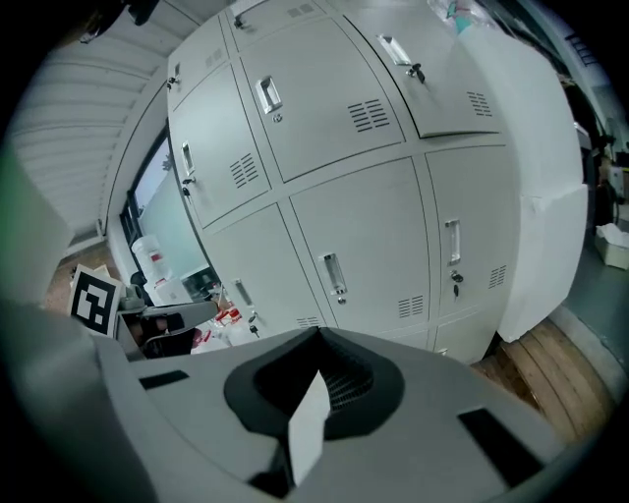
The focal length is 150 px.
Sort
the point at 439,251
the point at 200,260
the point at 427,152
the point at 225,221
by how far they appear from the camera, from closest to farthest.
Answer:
1. the point at 427,152
2. the point at 439,251
3. the point at 225,221
4. the point at 200,260

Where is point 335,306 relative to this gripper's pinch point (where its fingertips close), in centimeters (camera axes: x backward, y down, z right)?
(-30.4, 10.3, 6.3)

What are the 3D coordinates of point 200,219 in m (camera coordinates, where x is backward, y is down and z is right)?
(-0.400, -0.104, -0.372)

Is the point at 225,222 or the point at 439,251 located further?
the point at 225,222

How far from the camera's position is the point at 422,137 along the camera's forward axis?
23.5cm

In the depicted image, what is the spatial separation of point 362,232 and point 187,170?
1.841 feet

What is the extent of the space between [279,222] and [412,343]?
572 millimetres

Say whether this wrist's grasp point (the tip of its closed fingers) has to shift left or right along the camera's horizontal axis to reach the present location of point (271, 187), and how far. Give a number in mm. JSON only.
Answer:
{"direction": "left", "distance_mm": 100}

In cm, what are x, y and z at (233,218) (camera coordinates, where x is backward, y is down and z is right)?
(-37.9, -9.3, -23.2)

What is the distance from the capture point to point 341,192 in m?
0.312

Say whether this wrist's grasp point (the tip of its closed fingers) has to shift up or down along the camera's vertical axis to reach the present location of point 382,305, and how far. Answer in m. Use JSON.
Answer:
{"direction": "down", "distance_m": 0.095}

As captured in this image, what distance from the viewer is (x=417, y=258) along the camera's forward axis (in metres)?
0.325

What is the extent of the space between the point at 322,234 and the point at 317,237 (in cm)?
1.4

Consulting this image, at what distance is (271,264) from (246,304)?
20.3cm

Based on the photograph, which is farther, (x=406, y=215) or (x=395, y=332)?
(x=395, y=332)

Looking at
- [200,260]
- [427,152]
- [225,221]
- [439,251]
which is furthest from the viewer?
[200,260]

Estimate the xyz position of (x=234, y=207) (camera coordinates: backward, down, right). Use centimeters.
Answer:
(-36.7, -12.1, -22.4)

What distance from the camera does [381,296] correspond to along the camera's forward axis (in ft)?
1.226

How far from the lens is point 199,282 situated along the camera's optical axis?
1.616 m

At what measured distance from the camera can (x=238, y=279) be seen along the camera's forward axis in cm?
44.7

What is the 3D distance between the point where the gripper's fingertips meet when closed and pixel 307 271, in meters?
0.286

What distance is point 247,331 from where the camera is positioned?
0.839 meters

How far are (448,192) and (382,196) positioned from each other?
0.164 metres

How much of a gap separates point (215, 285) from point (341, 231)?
1790 millimetres

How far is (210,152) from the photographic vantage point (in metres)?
0.323

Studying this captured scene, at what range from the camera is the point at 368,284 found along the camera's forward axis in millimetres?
371

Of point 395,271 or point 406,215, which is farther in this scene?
point 395,271
